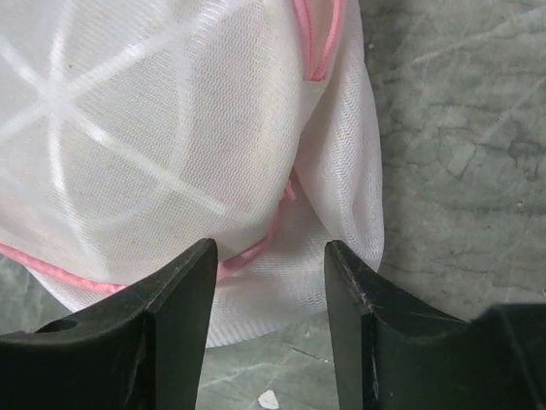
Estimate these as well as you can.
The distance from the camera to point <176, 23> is 12.1 centimeters.
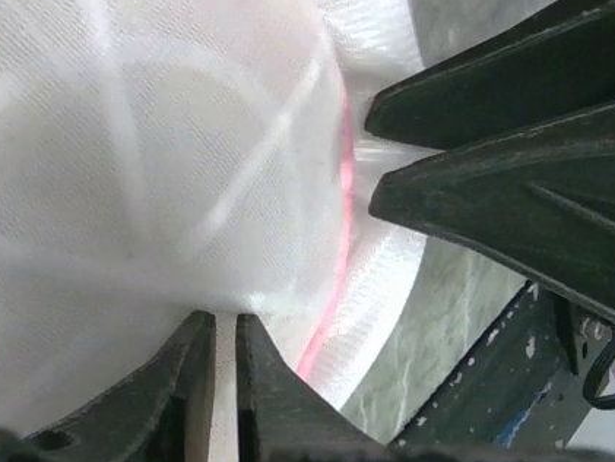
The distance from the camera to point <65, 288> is 13.9 centimeters.
